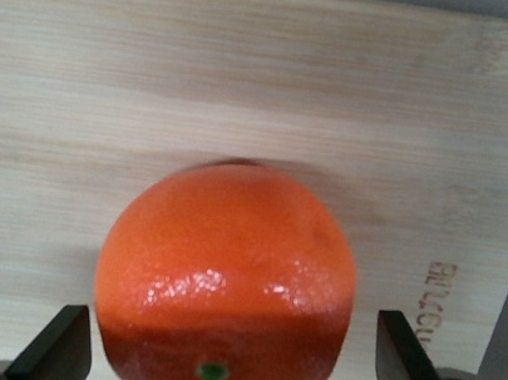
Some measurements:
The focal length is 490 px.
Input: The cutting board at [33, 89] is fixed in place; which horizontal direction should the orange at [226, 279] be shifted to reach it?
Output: Left
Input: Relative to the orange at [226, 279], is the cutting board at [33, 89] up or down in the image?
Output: Up
